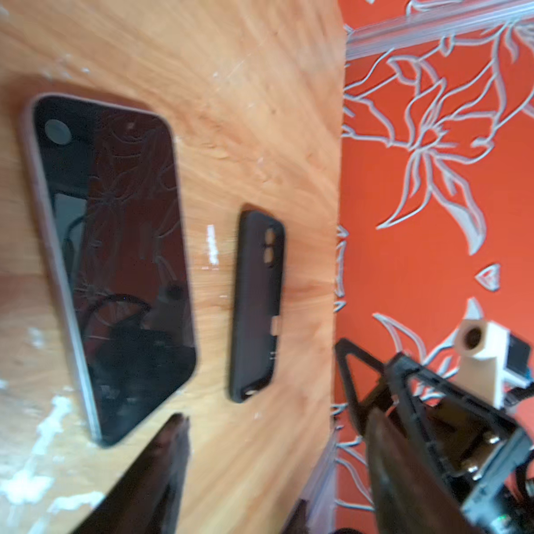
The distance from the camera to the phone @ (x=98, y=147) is 129 millimetres.
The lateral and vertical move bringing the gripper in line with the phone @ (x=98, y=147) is 74 millimetres to the left and 70 millimetres up.
